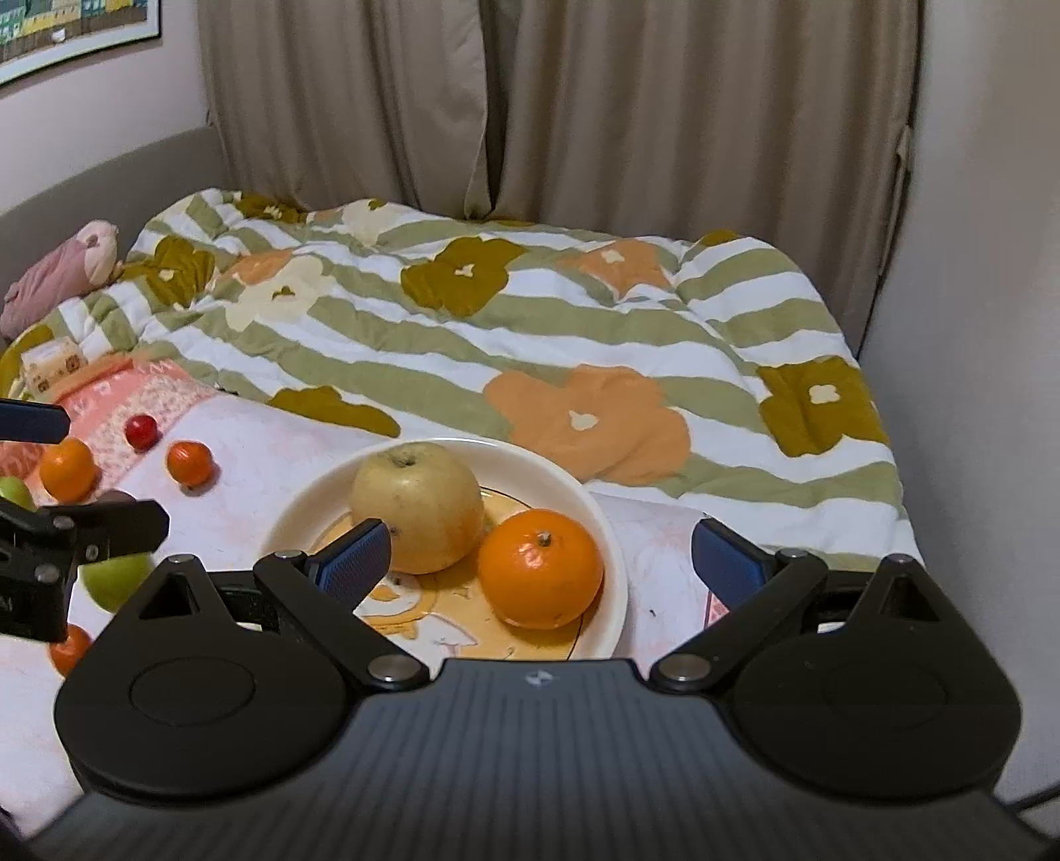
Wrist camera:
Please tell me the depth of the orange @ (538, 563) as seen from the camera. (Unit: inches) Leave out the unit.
8.6
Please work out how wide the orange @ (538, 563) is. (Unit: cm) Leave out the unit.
5.9
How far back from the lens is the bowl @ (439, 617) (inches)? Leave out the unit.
9.5
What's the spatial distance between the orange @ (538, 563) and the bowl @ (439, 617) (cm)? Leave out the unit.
6.9
